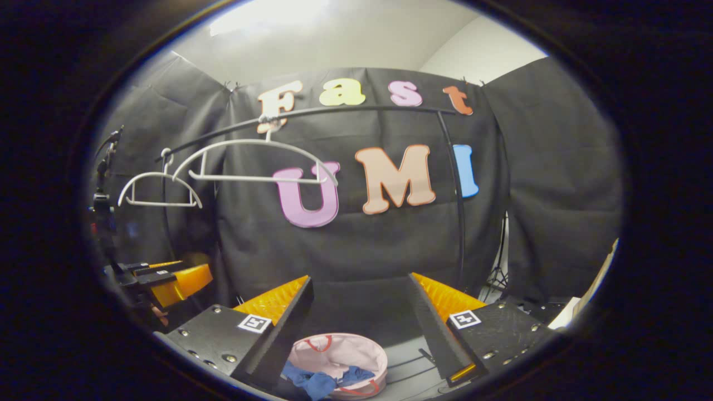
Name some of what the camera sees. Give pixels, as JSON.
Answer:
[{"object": "round hamper", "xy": [356, 349]}]

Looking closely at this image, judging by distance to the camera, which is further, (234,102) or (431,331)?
(234,102)

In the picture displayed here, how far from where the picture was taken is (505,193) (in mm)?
827

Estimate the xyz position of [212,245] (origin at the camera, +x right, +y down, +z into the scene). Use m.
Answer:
(-0.651, 0.210, 0.577)

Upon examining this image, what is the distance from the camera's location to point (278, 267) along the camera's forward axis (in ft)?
2.331

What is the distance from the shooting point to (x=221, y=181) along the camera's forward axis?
0.614 meters

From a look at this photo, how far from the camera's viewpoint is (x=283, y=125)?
725 mm

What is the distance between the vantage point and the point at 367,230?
2.435ft

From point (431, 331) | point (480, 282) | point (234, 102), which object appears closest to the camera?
point (431, 331)

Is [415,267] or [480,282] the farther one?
[480,282]

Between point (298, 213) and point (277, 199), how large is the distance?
12.1 cm

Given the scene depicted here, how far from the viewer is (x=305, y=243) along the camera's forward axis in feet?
2.369

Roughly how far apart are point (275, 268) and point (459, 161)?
3.535ft

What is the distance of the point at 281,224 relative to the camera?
0.725 metres

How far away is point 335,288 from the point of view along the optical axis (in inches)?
27.91

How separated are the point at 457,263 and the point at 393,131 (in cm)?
81.6

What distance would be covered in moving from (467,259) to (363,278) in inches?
22.79

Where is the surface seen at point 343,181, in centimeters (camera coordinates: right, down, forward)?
(-5.9, -11.0, 73.6)
